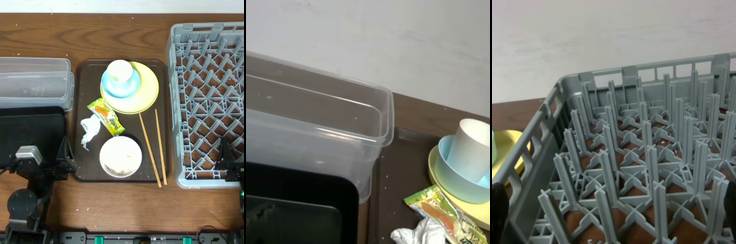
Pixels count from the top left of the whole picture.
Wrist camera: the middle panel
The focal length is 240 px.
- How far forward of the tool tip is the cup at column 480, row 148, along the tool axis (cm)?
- about 20.8 cm
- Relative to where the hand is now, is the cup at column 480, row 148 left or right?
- right
